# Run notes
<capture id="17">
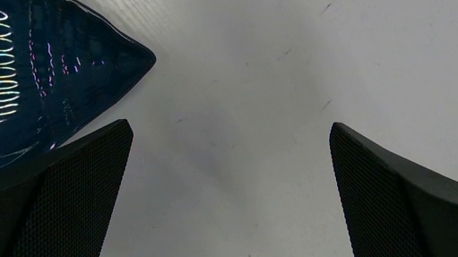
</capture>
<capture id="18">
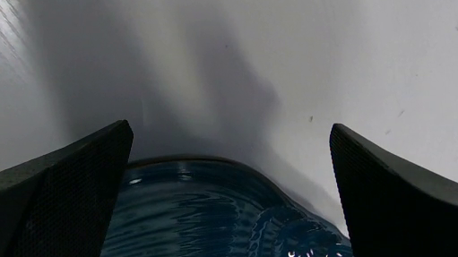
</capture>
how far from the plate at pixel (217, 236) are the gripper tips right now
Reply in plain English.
Around 7.9 centimeters, I'd say.
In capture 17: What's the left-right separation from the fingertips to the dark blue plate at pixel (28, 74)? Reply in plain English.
My estimate is 12.7 centimeters left.
